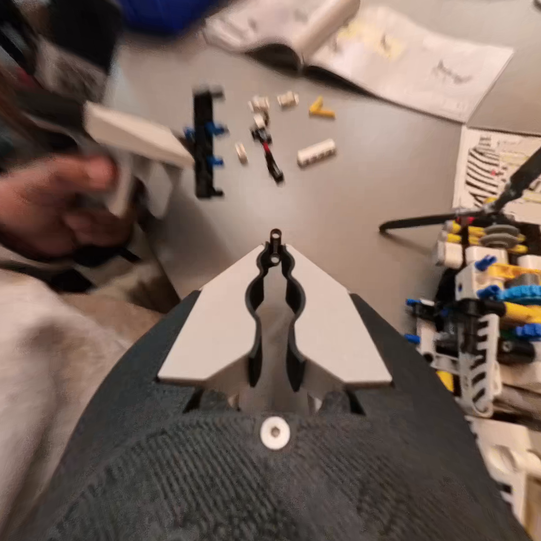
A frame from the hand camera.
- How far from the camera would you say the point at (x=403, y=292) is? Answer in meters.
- 0.170 meters
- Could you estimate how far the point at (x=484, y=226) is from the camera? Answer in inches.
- 5.6 inches
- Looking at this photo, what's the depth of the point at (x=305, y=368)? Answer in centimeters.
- 7.1 centimeters
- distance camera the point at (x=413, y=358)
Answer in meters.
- 0.069 meters
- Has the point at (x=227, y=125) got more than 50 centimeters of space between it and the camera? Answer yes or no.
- no
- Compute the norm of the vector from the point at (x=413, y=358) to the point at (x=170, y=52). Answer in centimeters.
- 48.2 centimeters
